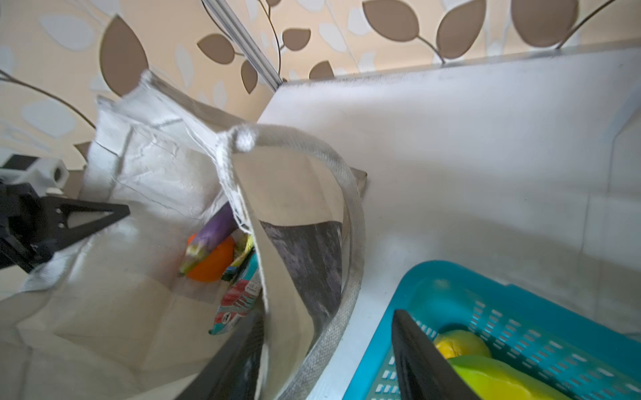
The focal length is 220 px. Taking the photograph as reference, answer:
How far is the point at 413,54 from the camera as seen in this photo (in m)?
0.458

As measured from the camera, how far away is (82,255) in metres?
0.270

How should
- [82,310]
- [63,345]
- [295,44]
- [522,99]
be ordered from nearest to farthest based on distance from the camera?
[63,345], [82,310], [522,99], [295,44]

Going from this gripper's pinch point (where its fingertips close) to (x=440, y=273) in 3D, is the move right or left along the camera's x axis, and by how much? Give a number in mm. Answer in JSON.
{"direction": "right", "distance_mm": 87}

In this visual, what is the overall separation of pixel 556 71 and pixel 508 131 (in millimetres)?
108

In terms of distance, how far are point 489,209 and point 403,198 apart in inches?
4.12

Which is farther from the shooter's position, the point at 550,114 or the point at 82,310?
the point at 550,114

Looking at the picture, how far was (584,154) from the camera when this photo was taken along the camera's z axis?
0.253 metres

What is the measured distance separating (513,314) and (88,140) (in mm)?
724

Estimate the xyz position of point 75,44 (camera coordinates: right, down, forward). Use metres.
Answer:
(-0.484, -0.268, 0.430)

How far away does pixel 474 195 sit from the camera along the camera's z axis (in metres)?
0.289

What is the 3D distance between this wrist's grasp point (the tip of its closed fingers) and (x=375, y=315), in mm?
216

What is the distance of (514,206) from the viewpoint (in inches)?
10.35

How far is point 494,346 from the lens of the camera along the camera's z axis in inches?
8.15

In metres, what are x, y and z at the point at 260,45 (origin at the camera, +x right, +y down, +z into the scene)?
(-0.199, -0.406, 0.655)

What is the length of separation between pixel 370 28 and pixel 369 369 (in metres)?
0.526

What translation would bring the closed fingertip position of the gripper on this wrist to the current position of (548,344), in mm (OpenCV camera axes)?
(148, 44, 56)

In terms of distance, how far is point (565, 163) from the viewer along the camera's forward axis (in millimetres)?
259

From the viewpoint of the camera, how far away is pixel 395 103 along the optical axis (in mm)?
433

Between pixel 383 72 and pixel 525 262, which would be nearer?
pixel 525 262

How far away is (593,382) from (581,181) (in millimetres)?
191

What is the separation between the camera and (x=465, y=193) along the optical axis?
29.6 centimetres

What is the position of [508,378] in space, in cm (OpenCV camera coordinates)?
(12.8, 12.4, 16.0)

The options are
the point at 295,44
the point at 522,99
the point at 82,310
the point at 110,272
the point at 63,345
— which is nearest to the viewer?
the point at 63,345

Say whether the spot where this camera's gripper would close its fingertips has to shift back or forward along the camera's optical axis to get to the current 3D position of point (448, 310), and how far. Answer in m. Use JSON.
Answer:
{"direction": "forward", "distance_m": 0.096}

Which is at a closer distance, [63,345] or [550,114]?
[63,345]

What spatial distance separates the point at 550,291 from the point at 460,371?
0.134 meters
